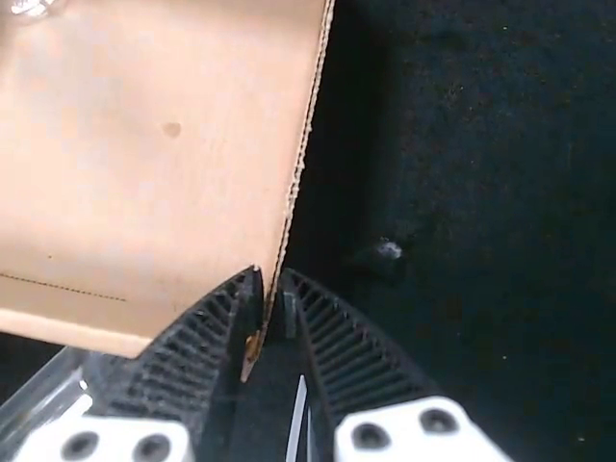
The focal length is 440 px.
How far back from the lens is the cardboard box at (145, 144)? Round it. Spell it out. Seventeen centimetres.
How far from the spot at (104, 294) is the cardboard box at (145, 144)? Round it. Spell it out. Six centimetres.
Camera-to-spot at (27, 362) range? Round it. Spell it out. Sixteen centimetres.
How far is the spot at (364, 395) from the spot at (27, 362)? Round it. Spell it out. Thirteen centimetres.
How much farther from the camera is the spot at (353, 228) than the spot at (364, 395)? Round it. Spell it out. Eight centimetres.
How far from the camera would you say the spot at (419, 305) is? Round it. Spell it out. Sixteen centimetres.
